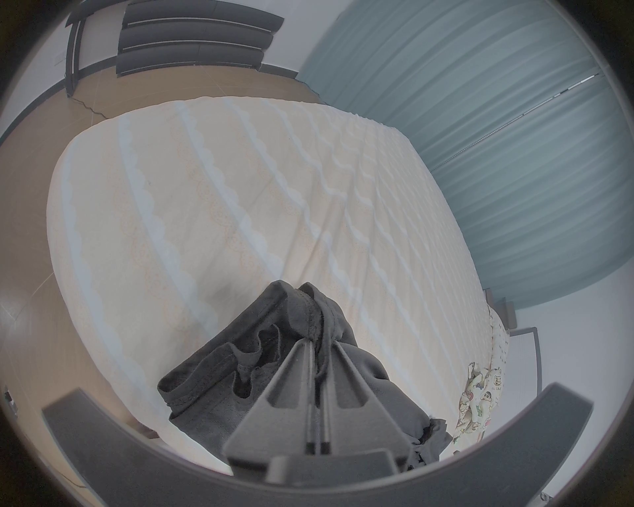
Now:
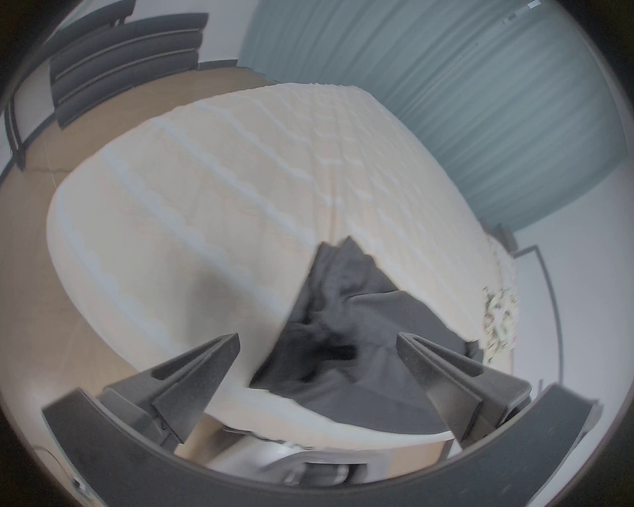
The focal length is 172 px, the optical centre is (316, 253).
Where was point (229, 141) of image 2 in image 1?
[235, 144]
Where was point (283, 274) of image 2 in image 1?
[229, 297]
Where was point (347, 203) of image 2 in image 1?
[337, 240]
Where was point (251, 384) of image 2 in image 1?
[157, 392]
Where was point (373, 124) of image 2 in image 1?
[400, 168]
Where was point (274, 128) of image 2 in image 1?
[288, 144]
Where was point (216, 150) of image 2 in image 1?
[217, 149]
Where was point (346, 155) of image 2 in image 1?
[357, 190]
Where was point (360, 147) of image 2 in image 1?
[376, 186]
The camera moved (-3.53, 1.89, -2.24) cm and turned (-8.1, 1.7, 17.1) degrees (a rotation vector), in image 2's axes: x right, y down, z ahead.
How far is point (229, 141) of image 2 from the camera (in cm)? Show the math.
In image 1: (235, 144)
Lens distortion: too large to triangulate
Depth ~ 18.0 cm
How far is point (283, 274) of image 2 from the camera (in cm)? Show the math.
In image 1: (229, 297)
Lens distortion: too large to triangulate
Depth ~ 15.9 cm
